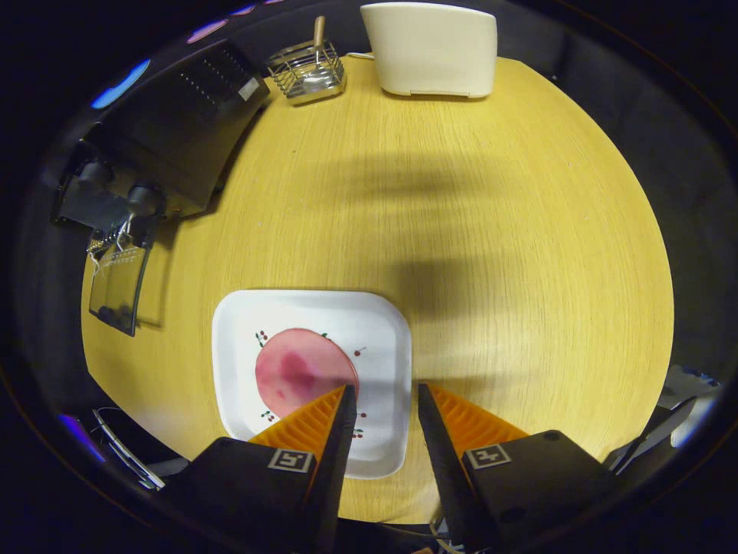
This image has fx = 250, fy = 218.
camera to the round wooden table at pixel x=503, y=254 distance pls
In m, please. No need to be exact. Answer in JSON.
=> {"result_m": 0.15}
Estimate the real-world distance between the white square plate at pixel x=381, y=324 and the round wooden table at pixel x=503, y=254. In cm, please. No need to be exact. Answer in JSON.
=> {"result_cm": 10}
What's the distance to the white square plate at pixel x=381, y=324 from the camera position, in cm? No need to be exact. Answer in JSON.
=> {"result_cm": 17}
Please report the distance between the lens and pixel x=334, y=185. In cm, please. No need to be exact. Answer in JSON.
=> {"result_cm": 20}
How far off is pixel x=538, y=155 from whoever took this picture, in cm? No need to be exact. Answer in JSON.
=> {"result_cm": 16}
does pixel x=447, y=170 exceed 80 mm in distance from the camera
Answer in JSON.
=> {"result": true}
